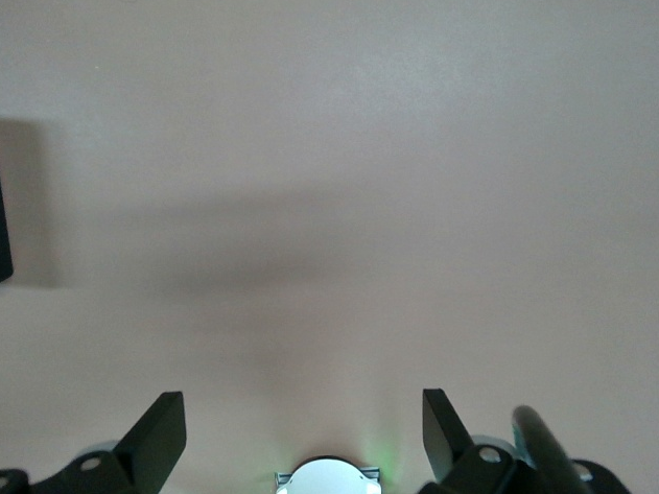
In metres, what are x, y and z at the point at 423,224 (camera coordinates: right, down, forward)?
(0.137, -0.033, 0.588)

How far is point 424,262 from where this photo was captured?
23.76 inches

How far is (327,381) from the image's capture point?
2.173ft

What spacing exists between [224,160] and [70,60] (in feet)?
0.789

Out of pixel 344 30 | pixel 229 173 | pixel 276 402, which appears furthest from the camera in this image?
pixel 276 402

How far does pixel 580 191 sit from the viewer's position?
0.568m

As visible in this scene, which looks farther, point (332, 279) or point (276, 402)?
point (276, 402)

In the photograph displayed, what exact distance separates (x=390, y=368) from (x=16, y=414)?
0.652 metres

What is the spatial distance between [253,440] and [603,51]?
2.578ft

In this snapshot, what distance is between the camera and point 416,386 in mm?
660

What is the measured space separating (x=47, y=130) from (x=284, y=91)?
1.120 feet

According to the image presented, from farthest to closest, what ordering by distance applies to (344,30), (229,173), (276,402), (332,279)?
(276,402)
(332,279)
(229,173)
(344,30)

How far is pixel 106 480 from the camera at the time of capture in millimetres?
97

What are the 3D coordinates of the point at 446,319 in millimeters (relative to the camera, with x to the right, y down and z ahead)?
(182, 112, 626)

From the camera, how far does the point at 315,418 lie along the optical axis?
68.2 centimetres

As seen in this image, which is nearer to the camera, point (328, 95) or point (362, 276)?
point (328, 95)

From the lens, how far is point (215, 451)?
707mm

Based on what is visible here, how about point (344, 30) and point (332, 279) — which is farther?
point (332, 279)

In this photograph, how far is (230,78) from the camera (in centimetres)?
54.3

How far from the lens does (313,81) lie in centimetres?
54.1

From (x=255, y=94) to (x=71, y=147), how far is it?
0.907ft

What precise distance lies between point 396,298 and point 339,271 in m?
0.097

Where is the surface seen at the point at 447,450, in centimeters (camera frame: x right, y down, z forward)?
(3.4, 5.9, 11.6)
